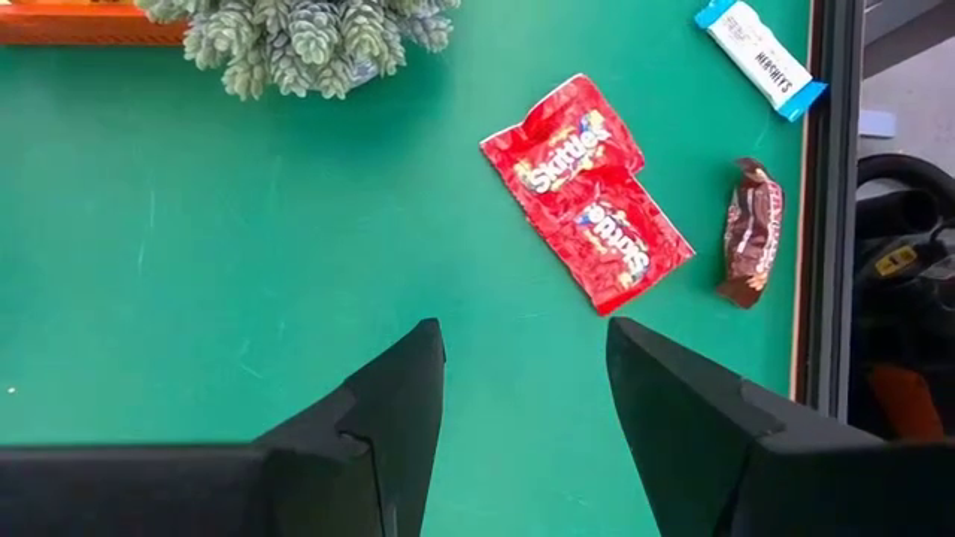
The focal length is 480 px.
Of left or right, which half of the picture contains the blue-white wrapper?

right

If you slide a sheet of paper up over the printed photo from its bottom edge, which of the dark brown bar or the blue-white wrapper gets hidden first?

the dark brown bar

